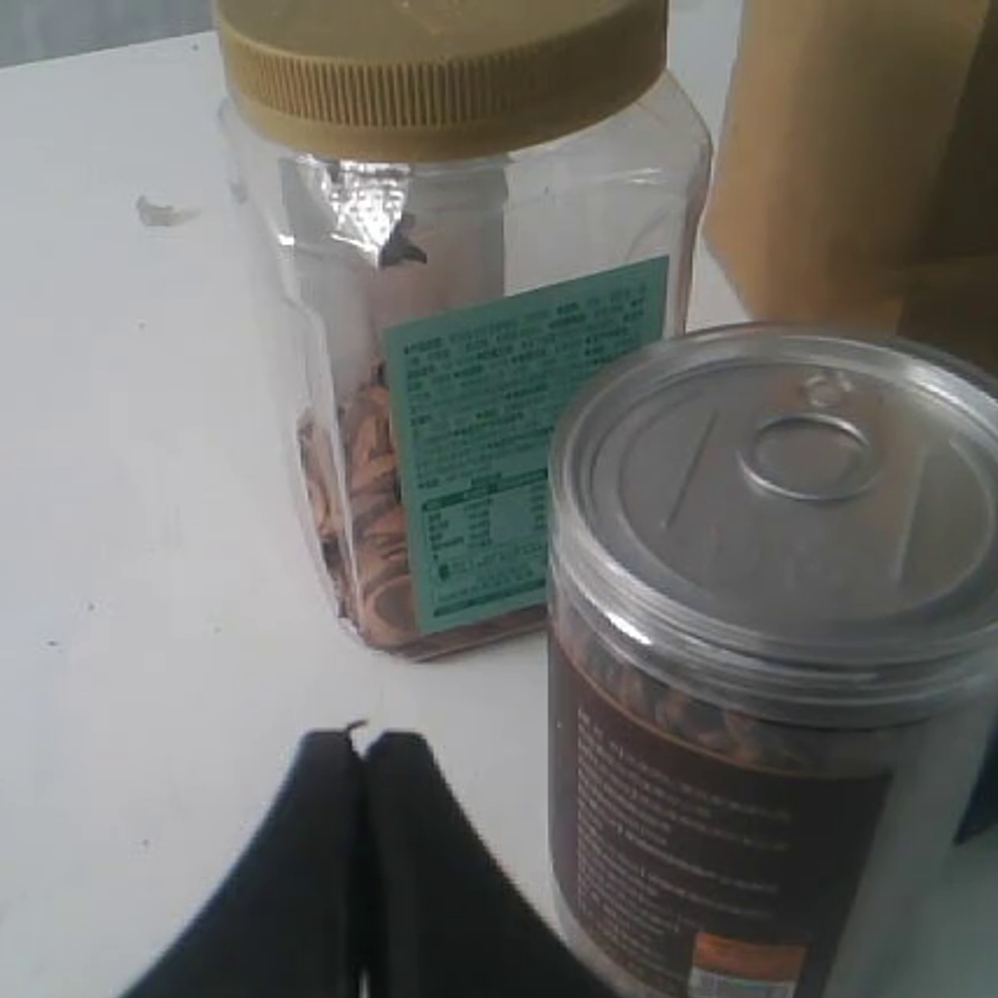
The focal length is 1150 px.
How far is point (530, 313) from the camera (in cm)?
24.4
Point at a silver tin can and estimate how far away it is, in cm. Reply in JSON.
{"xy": [805, 677], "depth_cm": 15.3}
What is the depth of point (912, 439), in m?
0.18
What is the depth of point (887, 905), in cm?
19.3
